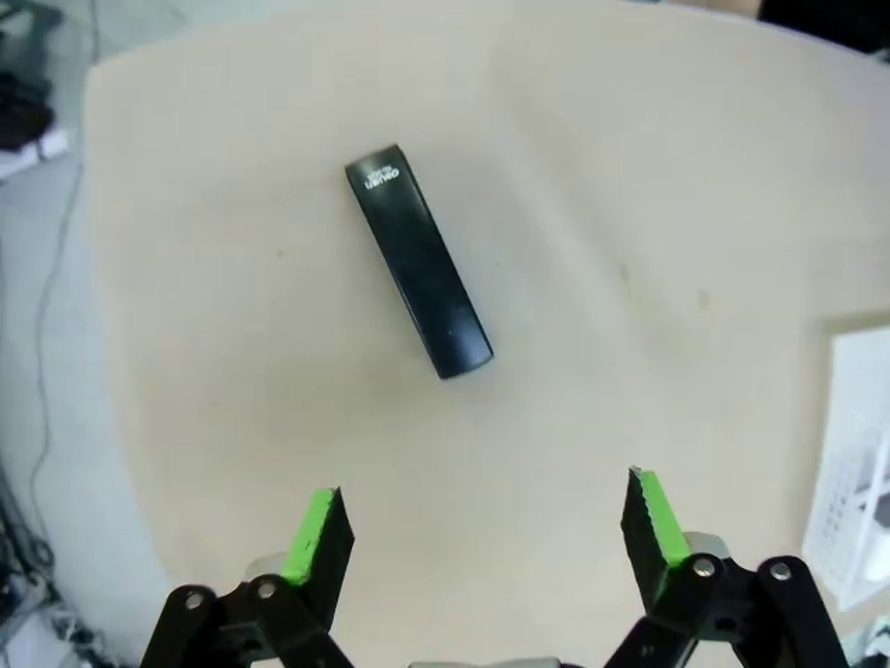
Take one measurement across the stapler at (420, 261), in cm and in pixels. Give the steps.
True size: about 3.1 cm
Edges: (392, 275), (447, 250)
Size in pixels = sqrt((447 - 392)^2 + (275 - 250)^2) = 60 px
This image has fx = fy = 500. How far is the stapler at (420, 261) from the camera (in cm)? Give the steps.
Distance from the camera = focal length * true size / size in pixels = 500 * 3.1 / 60 = 25.8 cm
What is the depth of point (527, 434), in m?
0.301
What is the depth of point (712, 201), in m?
0.321
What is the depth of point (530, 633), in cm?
31.6
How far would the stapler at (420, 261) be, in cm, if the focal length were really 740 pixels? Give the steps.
Distance from the camera = focal length * true size / size in pixels = 740 * 3.1 / 60 = 38.2 cm
